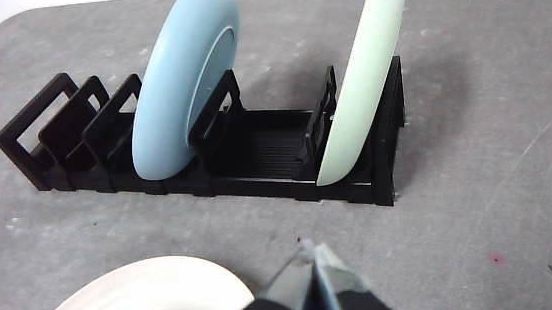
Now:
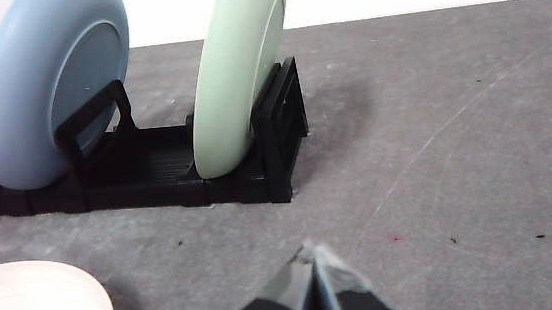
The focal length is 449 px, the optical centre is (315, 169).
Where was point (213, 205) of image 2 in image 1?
[322, 201]
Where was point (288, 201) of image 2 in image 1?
[391, 204]
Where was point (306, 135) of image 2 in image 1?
[403, 125]
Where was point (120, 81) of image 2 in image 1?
[231, 70]
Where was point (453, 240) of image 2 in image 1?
[550, 267]
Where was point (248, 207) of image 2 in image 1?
[354, 207]
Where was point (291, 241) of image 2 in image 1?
[397, 250]
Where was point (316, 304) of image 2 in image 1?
on the gripper
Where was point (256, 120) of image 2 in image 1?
[371, 142]
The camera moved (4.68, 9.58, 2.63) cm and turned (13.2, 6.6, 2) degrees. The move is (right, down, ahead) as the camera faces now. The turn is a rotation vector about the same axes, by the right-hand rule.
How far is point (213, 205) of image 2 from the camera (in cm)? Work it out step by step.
In image 1: (322, 201)
Lens distortion: small
Corrected for the turn = (322, 201) rotated by (-13.2, -6.6, -2) degrees = (272, 310)
Parallax in y = 310 − 205 = 105 px
Pixels from centre = 310 − 169 = 141 px
Depth = (focal length × move down − pixels from centre × move ahead) ÷ parallax = (449 × 9.58 − 141 × 2.63) ÷ 105 = (4301.42 − 370.83) ÷ 105 = 3930.59 ÷ 105 = 37.4 cm
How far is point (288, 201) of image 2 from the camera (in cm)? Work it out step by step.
In image 1: (391, 204)
Lens distortion: small
Corrected for the turn = (391, 204) rotated by (-13.2, -6.6, -2) degrees = (344, 309)
Parallax in y = 309 − 201 = 108 px
Pixels from centre = 309 − 169 = 140 px
Depth = (focal length × move down − pixels from centre × move ahead) ÷ parallax = (449 × 9.58 − 140 × 2.63) ÷ 108 = (4301.42 − 368.2) ÷ 108 = 3933.22 ÷ 108 = 36.4 cm
